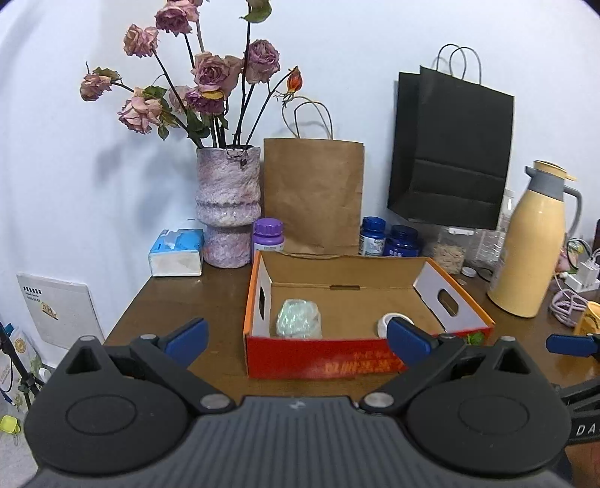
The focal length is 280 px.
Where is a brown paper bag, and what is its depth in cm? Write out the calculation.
Pixel: (313, 178)
Edges: (264, 194), (361, 198)
Size in pixels = sqrt((361 - 264)**2 + (198 - 194)**2) = 97 px
Actual size ~ 19.7 cm
Depth = focal length * actual size / size in pixels = 280 * 19.7 / 97 = 56.9 cm
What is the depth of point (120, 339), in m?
0.325
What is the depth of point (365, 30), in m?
0.464
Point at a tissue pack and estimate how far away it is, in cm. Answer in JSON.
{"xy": [176, 255], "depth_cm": 48.3}
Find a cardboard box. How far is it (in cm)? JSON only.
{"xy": [353, 290], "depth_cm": 50.4}
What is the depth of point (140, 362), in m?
0.075
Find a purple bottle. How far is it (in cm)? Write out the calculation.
Pixel: (267, 238)
Edges: (252, 238), (284, 240)
Size in pixels = sqrt((284 - 252)**2 + (240 - 238)**2) = 32 px
Actual size ~ 6.1 cm
Depth = focal length * actual size / size in pixels = 280 * 6.1 / 32 = 53.4 cm
